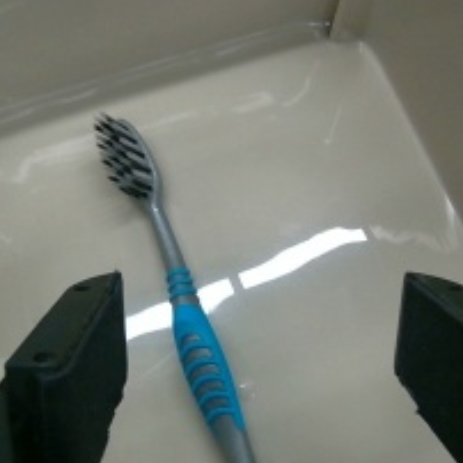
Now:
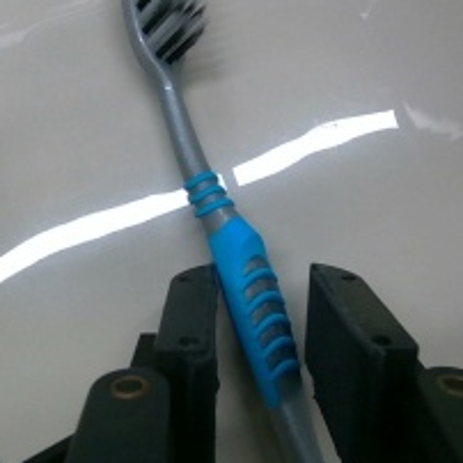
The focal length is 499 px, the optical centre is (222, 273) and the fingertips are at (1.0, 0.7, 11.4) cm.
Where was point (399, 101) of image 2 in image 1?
[366, 221]
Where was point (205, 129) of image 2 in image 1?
[193, 239]
